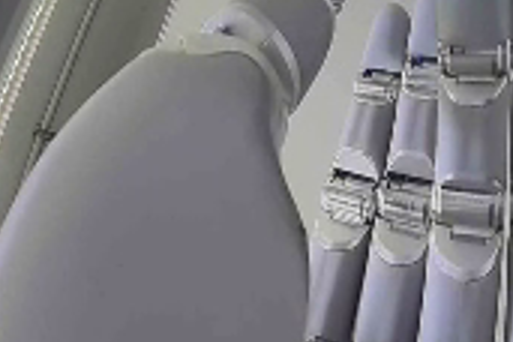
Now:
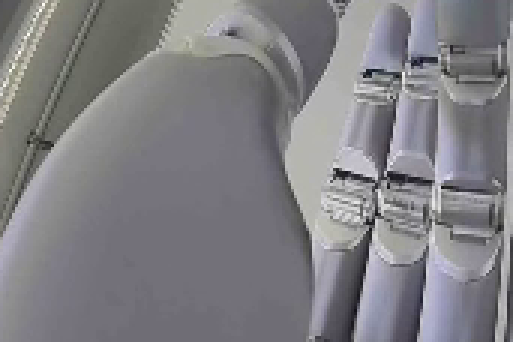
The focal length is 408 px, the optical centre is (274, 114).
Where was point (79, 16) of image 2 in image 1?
[81, 6]
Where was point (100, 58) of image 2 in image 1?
[104, 47]
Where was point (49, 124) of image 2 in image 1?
[55, 116]
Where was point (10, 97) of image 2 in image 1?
[15, 91]
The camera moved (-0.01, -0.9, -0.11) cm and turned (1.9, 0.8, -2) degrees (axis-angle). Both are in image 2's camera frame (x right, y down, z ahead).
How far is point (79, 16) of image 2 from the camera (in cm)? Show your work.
Match in image 1: (81, 6)
Lens distortion: too large to triangulate
Estimated depth ~ 184.5 cm
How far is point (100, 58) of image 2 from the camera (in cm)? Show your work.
Match in image 1: (104, 47)
Lens distortion: too large to triangulate
Estimated depth ~ 176.4 cm
